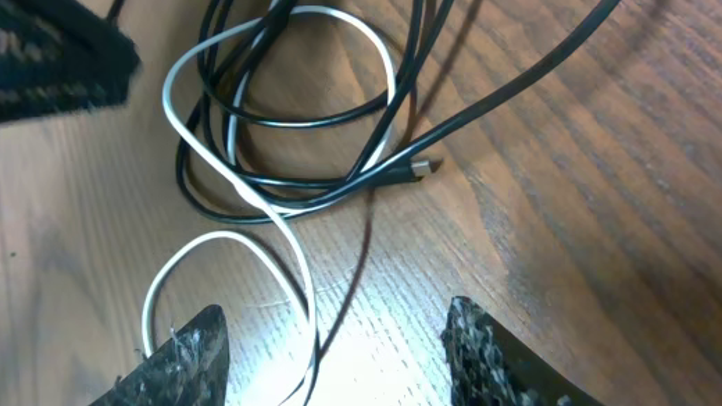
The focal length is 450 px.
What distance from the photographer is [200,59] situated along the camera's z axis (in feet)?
0.794

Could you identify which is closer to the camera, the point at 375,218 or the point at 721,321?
the point at 721,321

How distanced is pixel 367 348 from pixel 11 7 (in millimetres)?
171

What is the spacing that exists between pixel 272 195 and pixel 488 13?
0.120m

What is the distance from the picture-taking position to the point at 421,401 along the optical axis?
0.166 metres

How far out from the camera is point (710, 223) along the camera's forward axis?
0.143 meters

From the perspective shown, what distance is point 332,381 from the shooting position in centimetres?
18.1

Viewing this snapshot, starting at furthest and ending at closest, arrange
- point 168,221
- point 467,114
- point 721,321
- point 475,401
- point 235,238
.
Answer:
point 168,221
point 235,238
point 467,114
point 721,321
point 475,401

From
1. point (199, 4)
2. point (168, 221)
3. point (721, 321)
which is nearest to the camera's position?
point (721, 321)

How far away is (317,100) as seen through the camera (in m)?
0.211

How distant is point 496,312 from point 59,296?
252mm

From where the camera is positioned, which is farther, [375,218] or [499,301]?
[375,218]

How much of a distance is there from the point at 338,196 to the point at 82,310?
0.581ft

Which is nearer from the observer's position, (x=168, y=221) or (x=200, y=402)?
(x=200, y=402)

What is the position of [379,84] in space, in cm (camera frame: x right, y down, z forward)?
(0.8, -5.3, 19.9)

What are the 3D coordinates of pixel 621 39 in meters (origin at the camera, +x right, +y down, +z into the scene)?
(0.092, -0.058, 0.163)

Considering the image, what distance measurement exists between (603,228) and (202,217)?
0.177 metres

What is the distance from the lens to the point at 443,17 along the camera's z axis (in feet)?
0.618

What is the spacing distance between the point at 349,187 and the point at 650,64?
4.46 inches

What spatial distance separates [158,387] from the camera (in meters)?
0.066

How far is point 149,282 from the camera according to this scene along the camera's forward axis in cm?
23.3

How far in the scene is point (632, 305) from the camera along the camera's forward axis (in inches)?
5.79

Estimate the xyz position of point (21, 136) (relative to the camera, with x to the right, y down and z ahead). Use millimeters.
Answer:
(-256, -49, 316)
